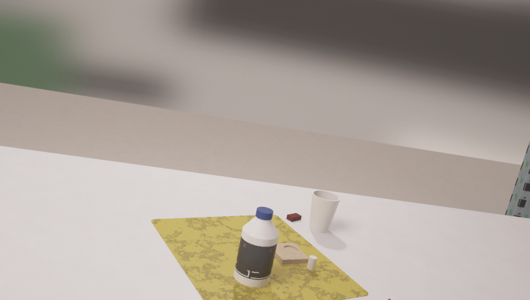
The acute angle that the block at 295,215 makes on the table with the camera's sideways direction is 43°.
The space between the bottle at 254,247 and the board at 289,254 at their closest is 5.9 cm.
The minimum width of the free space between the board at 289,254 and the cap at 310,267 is 1.2 cm.
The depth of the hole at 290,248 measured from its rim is 0.3 cm.
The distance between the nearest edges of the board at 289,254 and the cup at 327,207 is 11.7 cm.
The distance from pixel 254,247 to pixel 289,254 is 16.7 cm.
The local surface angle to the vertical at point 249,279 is 1°.
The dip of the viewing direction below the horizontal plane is 15°.
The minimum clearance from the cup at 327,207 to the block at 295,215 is 3.0 cm.
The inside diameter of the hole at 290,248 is 3.1 cm.
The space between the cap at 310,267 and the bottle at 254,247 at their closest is 9.8 cm.
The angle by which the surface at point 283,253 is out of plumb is 88°.
